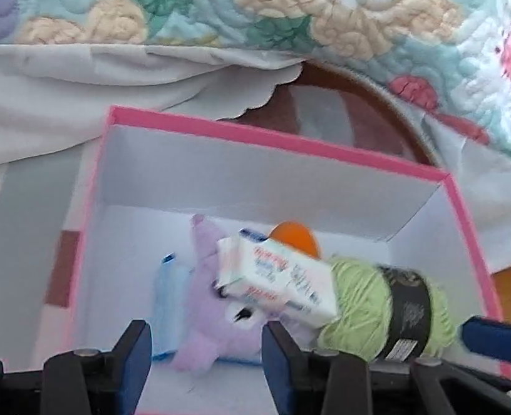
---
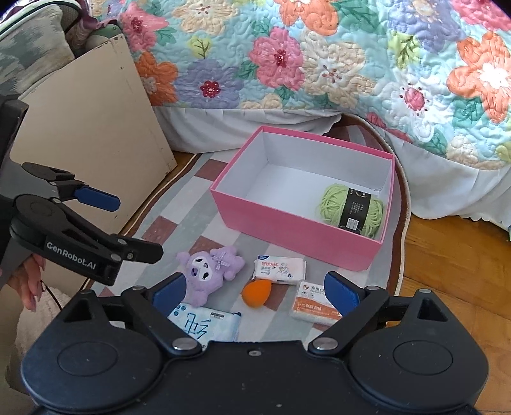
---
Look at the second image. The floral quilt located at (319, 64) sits 35.3 centimeters from the camera.
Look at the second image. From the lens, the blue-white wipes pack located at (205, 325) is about 34.3 centimeters away.
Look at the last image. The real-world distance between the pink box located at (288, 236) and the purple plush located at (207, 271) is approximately 14.5 centimeters.
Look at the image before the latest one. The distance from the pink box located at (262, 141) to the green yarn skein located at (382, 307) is 14.8 centimeters.
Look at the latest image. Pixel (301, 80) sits 42.5 centimeters from the camera.
